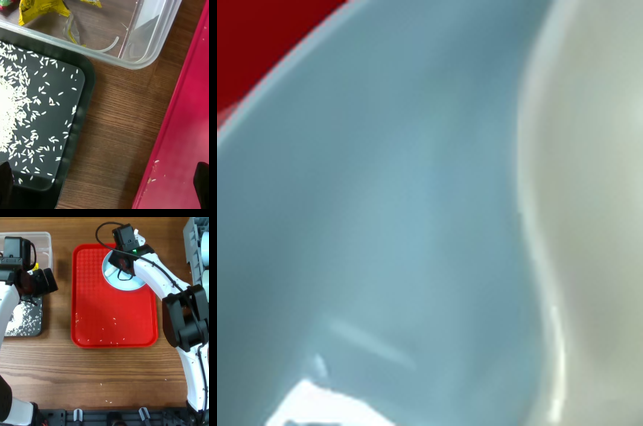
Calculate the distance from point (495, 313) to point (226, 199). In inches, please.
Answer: Around 1.4 in
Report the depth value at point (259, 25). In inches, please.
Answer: Around 4.7 in
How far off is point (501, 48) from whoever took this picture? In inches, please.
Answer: Around 4.0 in
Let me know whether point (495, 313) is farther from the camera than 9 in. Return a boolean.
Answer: False
